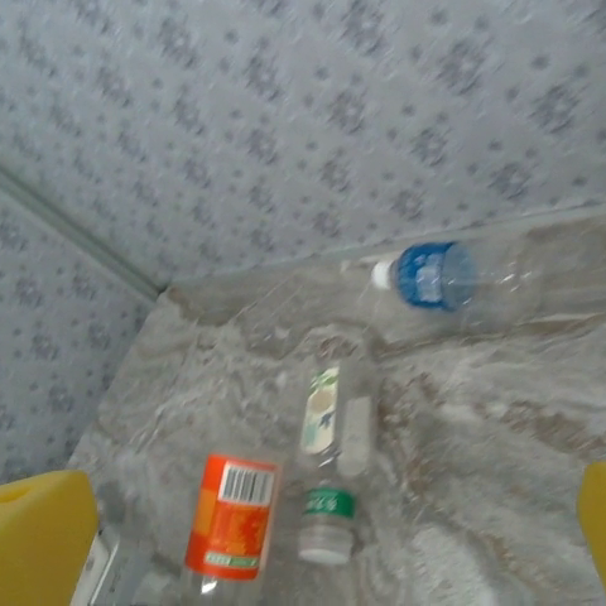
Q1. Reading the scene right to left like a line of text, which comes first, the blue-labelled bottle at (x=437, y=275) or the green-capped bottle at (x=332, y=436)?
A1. the blue-labelled bottle

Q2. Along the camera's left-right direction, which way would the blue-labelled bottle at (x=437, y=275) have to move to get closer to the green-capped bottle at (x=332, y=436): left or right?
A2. left

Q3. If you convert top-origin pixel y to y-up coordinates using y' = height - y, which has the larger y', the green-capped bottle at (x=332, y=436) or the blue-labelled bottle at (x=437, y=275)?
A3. the blue-labelled bottle

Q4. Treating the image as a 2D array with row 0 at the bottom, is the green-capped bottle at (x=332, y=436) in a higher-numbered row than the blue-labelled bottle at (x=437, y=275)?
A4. no

